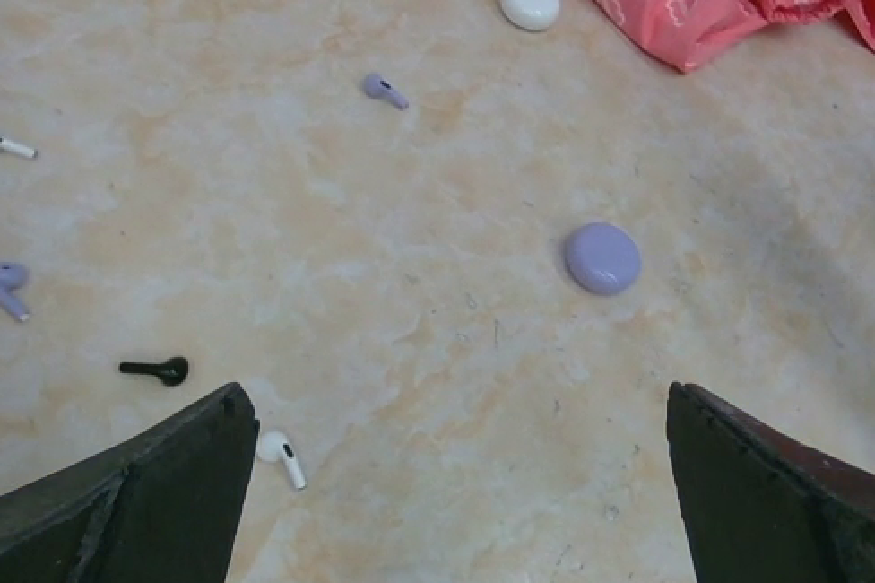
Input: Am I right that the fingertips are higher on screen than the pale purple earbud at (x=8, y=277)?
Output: No.
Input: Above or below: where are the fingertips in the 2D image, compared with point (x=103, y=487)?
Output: Above.
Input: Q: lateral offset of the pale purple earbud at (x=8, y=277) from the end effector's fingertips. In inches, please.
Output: left 9.0
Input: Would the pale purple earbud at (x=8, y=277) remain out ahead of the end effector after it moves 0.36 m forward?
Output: No.
